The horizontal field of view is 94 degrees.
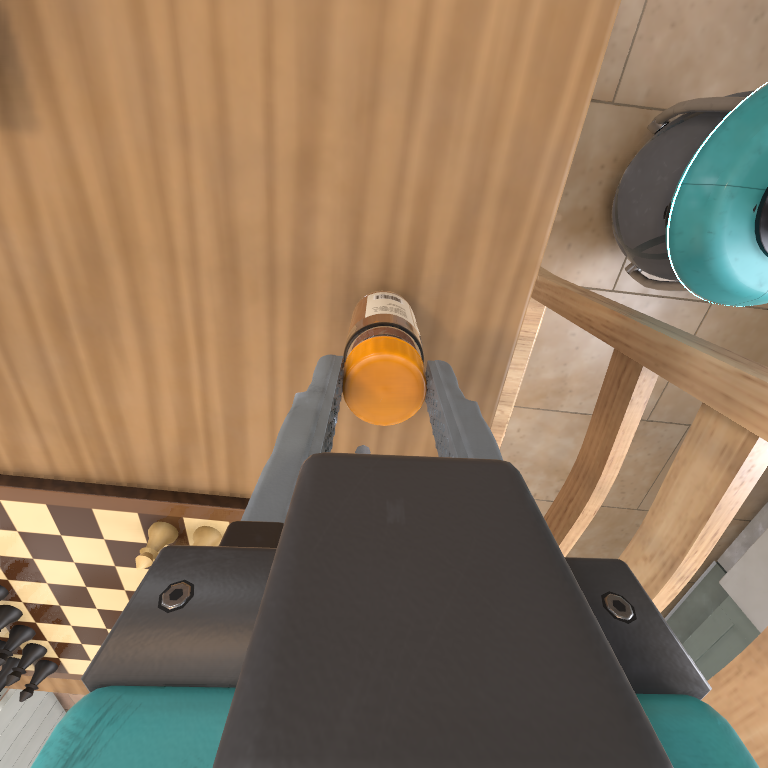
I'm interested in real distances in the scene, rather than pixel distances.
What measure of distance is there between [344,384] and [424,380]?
0.035 m

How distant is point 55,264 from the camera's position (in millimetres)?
256

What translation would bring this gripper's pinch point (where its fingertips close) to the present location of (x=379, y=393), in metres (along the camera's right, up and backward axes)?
(-0.002, -0.009, 0.011)

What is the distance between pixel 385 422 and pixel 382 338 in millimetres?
39

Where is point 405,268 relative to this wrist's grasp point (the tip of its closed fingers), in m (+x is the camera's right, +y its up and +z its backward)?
(0.015, 0.077, -0.082)

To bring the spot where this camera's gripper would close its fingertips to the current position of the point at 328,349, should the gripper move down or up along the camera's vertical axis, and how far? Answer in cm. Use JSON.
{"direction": "up", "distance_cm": 2.3}

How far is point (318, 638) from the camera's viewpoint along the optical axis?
29 mm

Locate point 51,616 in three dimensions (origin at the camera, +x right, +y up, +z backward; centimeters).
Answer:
(-42.1, -29.4, -44.8)

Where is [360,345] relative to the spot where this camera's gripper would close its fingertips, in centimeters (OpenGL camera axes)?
(-1.1, 1.3, 0.6)

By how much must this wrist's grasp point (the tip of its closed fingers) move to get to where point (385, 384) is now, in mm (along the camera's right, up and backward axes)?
(0, -5, 13)

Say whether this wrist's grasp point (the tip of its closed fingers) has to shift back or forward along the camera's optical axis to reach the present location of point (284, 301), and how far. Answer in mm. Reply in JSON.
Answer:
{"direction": "forward", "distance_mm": 95}

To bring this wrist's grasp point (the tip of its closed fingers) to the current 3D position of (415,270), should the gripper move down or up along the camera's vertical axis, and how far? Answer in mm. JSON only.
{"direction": "up", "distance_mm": 75}

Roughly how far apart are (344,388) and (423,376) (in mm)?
35

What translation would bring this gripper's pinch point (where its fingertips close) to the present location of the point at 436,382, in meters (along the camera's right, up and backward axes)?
(0.021, -0.004, 0.024)

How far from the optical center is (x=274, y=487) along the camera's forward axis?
86 millimetres

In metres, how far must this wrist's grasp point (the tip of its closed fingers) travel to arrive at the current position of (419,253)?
0.117

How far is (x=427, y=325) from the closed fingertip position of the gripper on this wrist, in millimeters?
113

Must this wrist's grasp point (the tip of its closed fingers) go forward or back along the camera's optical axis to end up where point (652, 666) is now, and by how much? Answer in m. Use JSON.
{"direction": "back", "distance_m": 0.121}

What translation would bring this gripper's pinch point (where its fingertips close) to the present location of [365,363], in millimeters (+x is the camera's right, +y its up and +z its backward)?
(-8, 4, 18)

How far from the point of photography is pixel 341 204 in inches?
9.14
